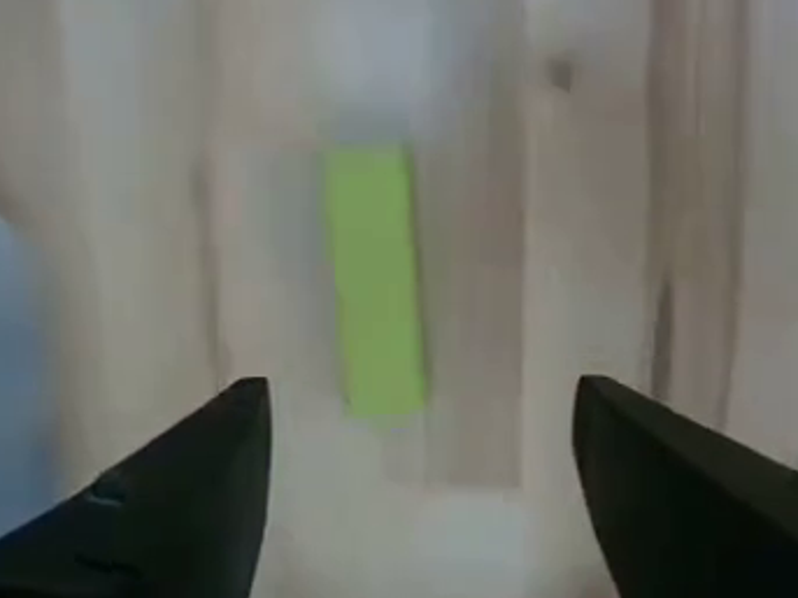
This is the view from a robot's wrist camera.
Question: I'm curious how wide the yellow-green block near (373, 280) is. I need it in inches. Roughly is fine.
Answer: 1 inch

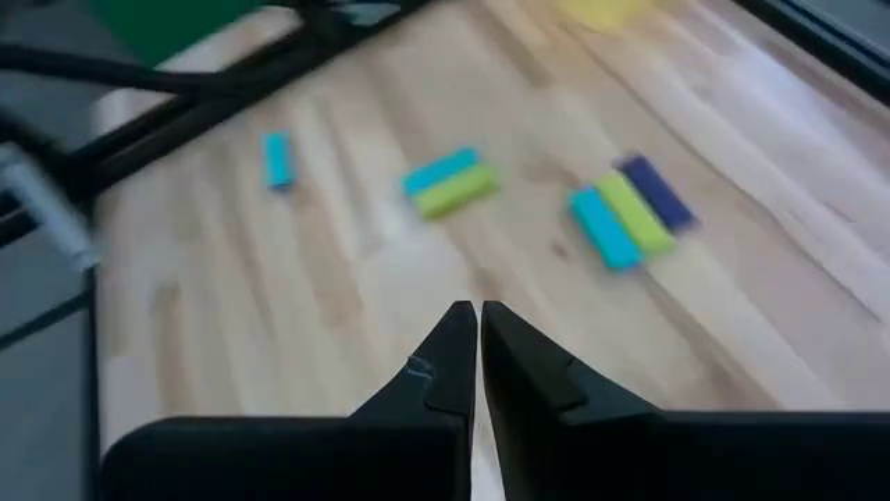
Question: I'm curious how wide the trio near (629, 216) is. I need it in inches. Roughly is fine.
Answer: 3 inches

